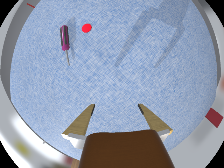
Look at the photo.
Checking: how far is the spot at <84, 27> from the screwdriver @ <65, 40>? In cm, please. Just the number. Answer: 4.9
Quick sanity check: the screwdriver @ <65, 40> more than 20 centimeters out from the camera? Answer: no
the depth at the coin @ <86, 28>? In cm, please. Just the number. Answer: 12.7
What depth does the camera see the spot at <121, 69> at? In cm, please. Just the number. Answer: 15.7
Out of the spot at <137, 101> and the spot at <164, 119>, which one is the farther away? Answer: spot at <164, 119>
